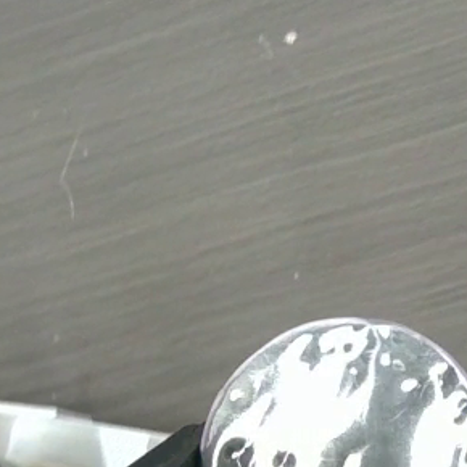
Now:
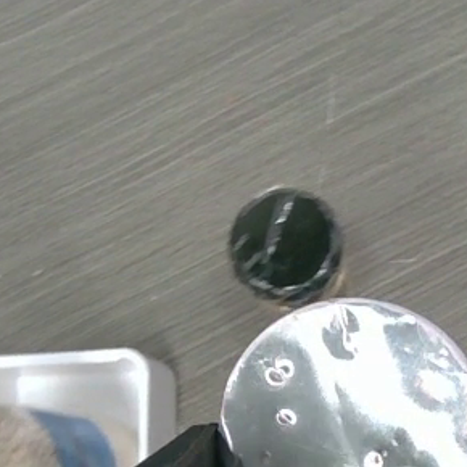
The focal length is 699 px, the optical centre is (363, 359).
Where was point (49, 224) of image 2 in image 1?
hidden
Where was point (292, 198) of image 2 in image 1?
out of view
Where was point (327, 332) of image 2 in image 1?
moved
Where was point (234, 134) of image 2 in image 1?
out of view
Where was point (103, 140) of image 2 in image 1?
[410, 266]
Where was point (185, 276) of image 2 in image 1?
hidden
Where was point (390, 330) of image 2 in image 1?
moved
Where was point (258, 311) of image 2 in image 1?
out of view
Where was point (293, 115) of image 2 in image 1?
out of view
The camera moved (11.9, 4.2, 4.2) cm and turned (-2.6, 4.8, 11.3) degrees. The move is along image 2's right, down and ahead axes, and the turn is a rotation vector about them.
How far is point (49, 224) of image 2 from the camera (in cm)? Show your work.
Same point in image 1: hidden, so can't triangulate
Estimated depth ≈ 36.6 cm
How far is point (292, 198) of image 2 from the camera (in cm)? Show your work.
Same point in image 1: out of view, so can't triangulate
Estimated depth ≈ 24.8 cm
